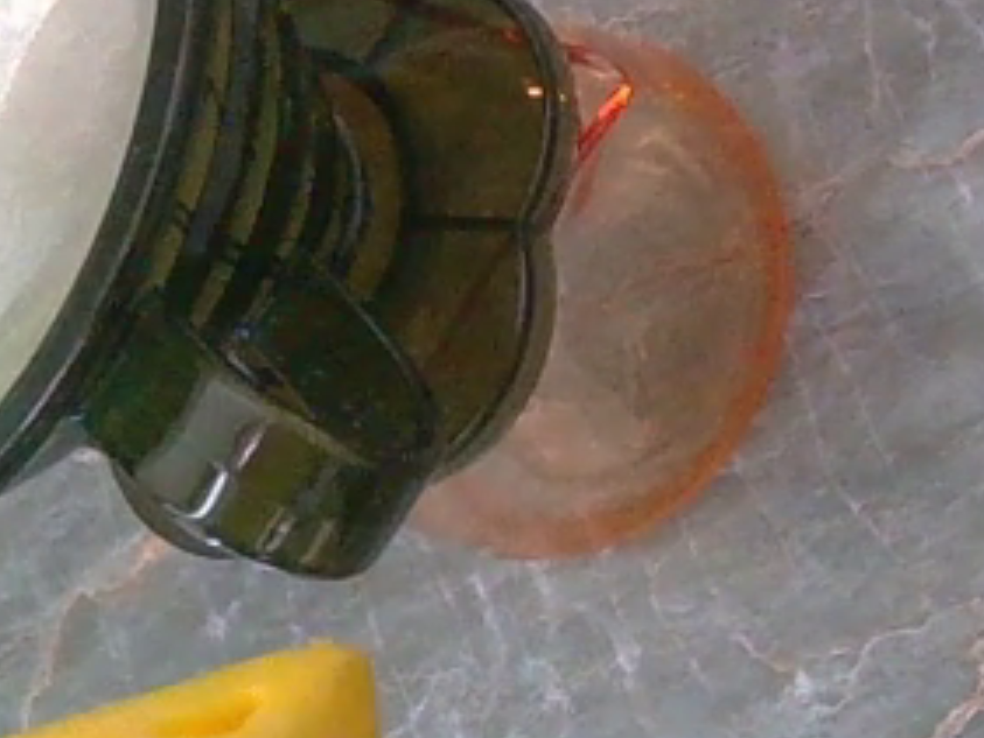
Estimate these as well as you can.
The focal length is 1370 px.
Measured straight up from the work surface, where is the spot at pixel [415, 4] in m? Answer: about 0.109 m
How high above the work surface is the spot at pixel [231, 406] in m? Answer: about 0.153 m
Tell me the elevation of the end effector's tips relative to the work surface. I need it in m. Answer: about 0.155 m
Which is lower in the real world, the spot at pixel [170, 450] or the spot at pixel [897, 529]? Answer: the spot at pixel [897, 529]
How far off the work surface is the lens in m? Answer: about 0.246 m
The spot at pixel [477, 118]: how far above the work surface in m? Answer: about 0.106 m
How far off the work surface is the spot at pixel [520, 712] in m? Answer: about 0.000 m
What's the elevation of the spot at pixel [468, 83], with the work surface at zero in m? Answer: about 0.107 m
